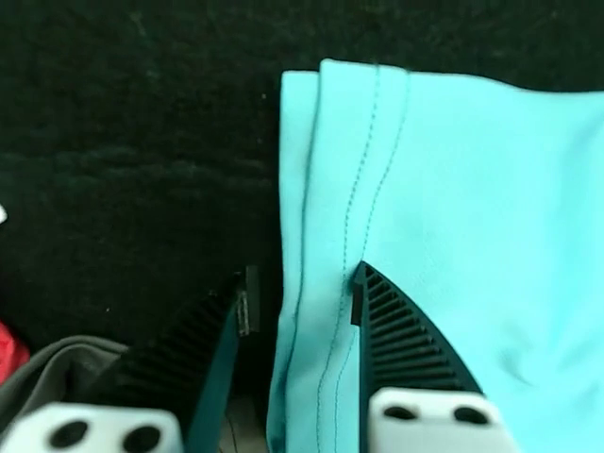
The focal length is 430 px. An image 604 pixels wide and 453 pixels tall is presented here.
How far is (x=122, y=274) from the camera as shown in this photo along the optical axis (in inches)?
4.87

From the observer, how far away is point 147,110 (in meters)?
0.10

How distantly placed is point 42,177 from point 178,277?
1.72 inches

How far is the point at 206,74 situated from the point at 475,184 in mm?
74

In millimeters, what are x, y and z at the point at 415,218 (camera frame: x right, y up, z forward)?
(34, 0, 116)

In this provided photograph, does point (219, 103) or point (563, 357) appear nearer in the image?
point (219, 103)

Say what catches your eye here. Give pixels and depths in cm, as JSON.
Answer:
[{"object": "shirt", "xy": [453, 189], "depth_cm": 11.3}]

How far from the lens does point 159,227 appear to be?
4.57 inches

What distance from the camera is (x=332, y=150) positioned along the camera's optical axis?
0.10 meters

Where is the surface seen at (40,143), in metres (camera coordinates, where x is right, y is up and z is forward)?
(-0.060, 0.018, 0.104)

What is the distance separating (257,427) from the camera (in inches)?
6.34

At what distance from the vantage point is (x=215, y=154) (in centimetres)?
10.6

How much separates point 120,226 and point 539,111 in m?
0.11

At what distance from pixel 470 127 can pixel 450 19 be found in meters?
0.03

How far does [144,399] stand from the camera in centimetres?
8.0

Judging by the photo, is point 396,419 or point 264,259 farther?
point 264,259

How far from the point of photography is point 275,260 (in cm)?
12.2
